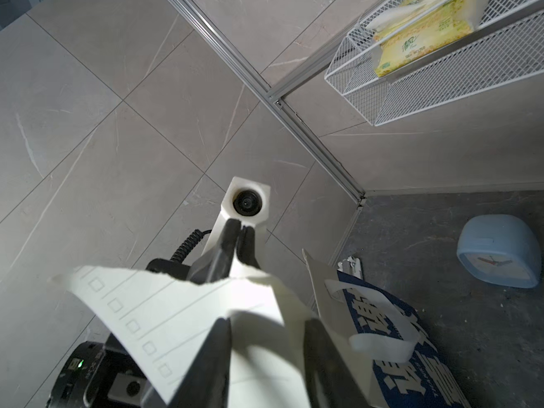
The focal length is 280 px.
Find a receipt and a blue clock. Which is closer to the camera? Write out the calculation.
Receipt: pixel (163, 310), depth ≈ 9.0 cm
Blue clock: pixel (497, 252), depth ≈ 40.3 cm
Depths: 9.0 < 40.3
Closer to the camera: receipt
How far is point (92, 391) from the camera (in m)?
0.129
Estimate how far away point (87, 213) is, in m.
0.617
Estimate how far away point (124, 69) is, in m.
0.669
